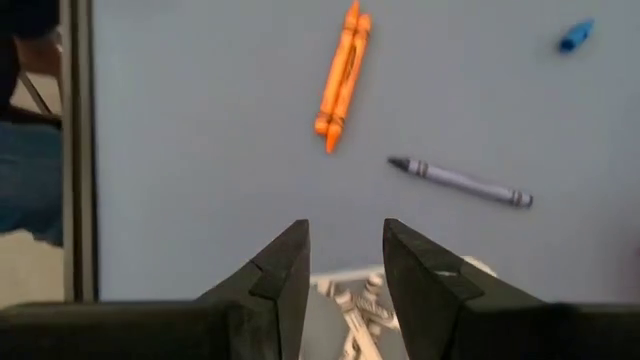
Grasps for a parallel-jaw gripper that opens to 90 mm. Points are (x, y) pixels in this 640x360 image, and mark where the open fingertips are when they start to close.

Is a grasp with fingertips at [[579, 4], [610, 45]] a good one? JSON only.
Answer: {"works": false, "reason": "slips"}

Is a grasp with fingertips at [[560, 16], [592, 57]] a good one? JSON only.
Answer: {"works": true}

